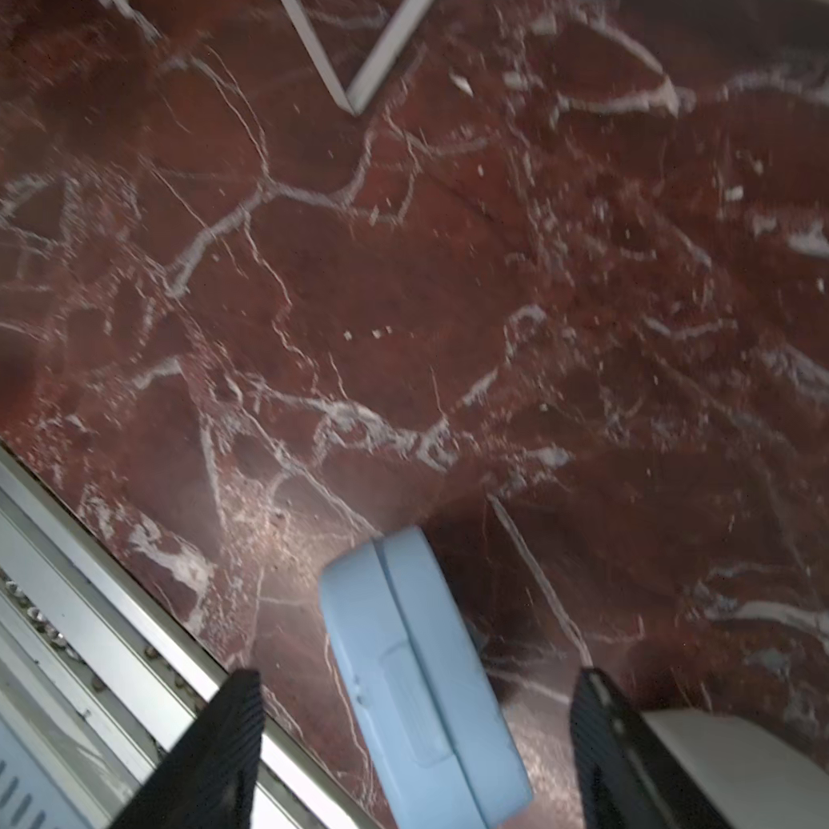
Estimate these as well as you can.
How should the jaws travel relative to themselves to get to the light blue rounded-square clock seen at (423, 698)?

right 0.2 cm / down 5.5 cm / forward 3.9 cm

